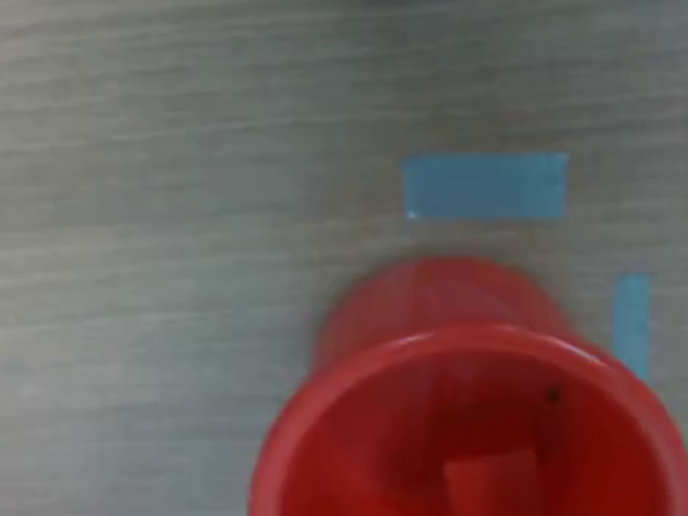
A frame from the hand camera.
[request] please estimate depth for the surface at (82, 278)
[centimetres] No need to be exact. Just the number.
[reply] 25
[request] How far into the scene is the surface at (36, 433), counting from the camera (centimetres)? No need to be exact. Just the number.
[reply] 27
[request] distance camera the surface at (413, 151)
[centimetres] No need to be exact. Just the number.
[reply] 24
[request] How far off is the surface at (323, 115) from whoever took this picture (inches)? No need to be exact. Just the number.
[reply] 9
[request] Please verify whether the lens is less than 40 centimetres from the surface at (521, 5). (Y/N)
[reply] Y
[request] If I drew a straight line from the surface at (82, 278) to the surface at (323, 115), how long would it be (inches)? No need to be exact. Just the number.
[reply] 3
